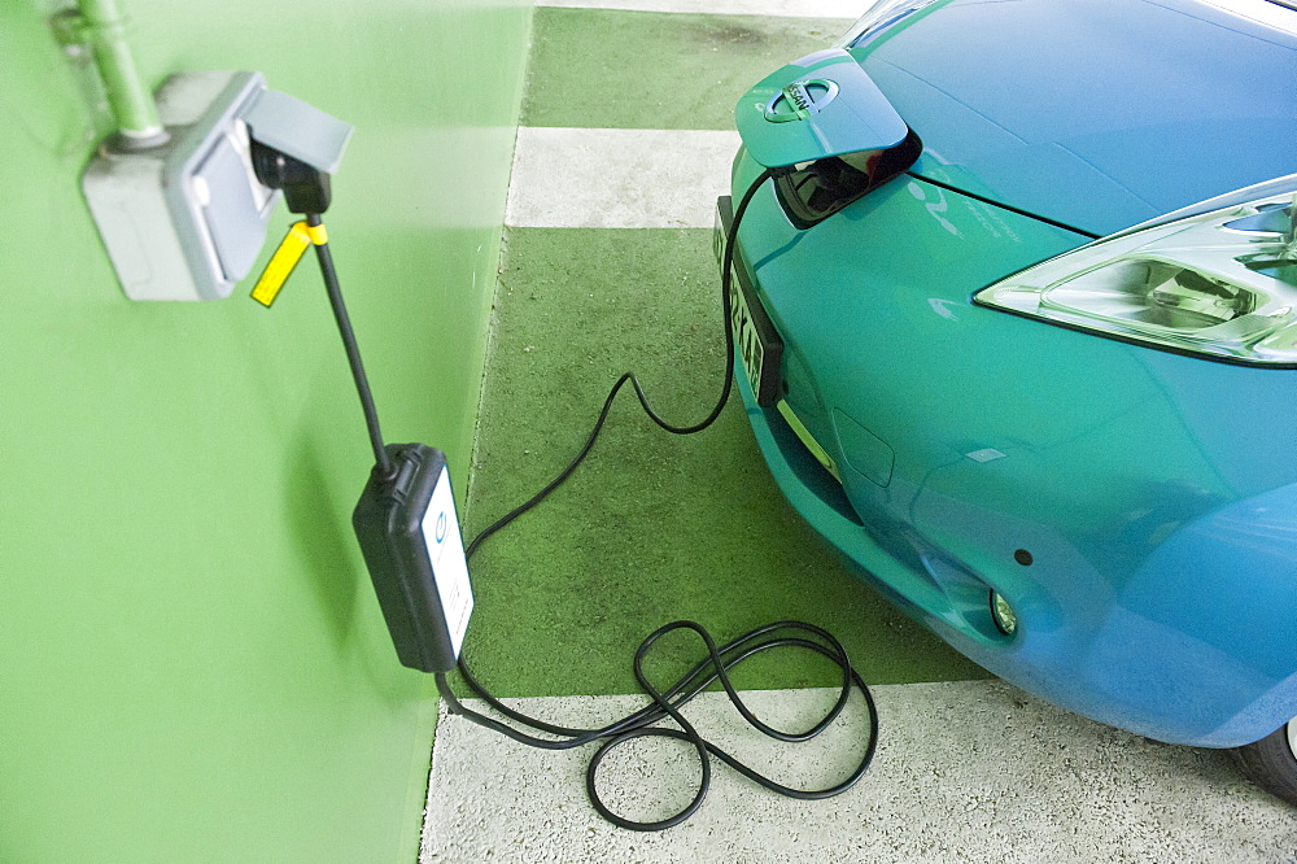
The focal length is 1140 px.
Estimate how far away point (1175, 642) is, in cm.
118.8
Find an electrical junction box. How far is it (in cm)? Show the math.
Location: (201, 183)
Edge pixels: (118, 276), (287, 95)
Apparent span = sqrt((287 - 118)**2 + (276 - 95)**2) = 248 px
Real span ~ 15.2 cm
Distance = focal length * real span / apparent span = 1140 * 15.2 / 248 = 69.9 cm
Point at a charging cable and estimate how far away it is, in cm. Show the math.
Location: (706, 667)
Edge pixels: (664, 828), (768, 169)
Apparent span = sqrt((768 - 664)**2 + (828 - 169)**2) = 667 px
Real span ~ 96.3 cm
Distance = focal length * real span / apparent span = 1140 * 96.3 / 667 = 164.6 cm
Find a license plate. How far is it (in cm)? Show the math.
Location: (752, 328)
Edge pixels: (719, 201), (773, 404)
Apparent span = sqrt((773 - 719)**2 + (404 - 201)**2) = 210 px
Real span ~ 29.0 cm
Distance = focal length * real span / apparent span = 1140 * 29.0 / 210 = 157.4 cm
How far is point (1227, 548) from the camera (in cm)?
111.0
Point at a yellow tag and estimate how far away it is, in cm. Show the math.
Location: (282, 264)
Edge pixels: (258, 302), (306, 225)
Apparent span = sqrt((306 - 258)**2 + (302 - 225)**2) = 91 px
Real span ~ 6.6 cm
Distance = focal length * real span / apparent span = 1140 * 6.6 / 91 = 82.7 cm
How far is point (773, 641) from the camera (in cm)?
171.6
